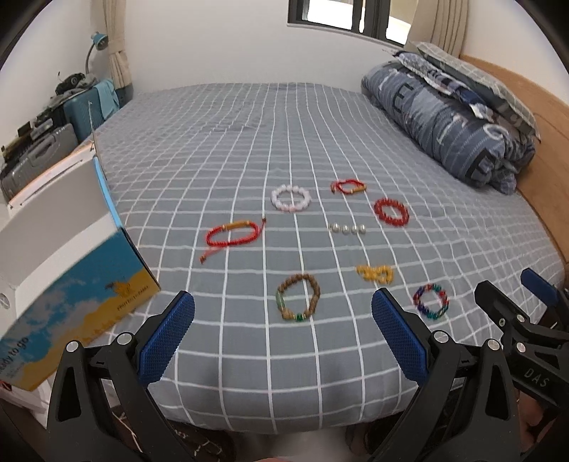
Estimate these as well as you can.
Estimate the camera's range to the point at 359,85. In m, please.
~1.016m
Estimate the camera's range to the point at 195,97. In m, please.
~0.885m
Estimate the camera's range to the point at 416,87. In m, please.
~0.634m
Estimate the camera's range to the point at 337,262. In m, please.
~0.287m
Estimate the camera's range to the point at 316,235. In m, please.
~0.319m
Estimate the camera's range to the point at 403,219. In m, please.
~0.362m
